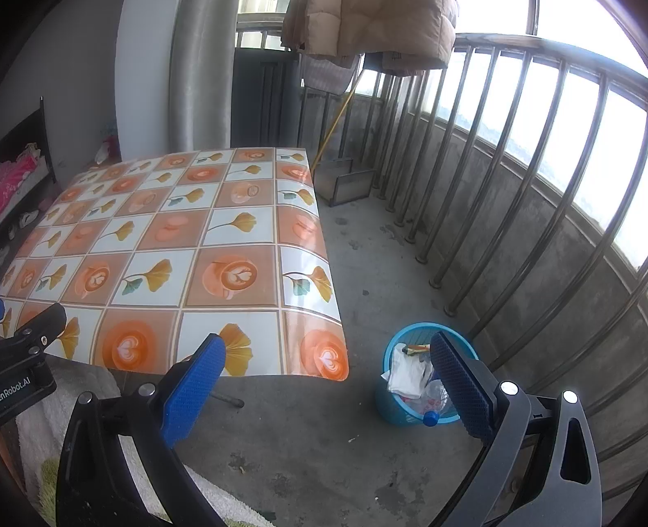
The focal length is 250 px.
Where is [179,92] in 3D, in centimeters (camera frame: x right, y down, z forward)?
(-56.9, -67.8, 70.0)

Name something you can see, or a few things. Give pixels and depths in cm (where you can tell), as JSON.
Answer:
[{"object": "steel balcony railing", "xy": [527, 169]}, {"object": "round blue plastic bin", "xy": [405, 412], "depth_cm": 45.8}, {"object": "plastic bottle", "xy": [436, 403], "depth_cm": 45.6}]

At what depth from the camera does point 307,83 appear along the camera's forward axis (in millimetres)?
1204

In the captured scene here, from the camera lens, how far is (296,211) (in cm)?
38.9

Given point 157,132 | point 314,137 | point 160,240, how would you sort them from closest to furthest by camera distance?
point 160,240
point 157,132
point 314,137

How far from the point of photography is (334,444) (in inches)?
20.95

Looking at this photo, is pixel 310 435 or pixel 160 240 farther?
pixel 310 435

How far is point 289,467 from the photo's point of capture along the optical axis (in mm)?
462

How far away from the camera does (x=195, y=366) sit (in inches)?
3.02

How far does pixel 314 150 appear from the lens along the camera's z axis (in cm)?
174.3

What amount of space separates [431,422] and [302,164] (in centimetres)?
63.7

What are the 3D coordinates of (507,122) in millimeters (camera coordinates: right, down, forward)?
(598, -466, 561)

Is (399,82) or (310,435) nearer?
(310,435)

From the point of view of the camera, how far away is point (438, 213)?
1.03m

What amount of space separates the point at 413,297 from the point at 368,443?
2.041 ft

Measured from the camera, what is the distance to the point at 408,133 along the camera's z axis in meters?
1.27

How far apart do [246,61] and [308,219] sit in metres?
0.92

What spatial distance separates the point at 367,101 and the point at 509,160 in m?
1.20
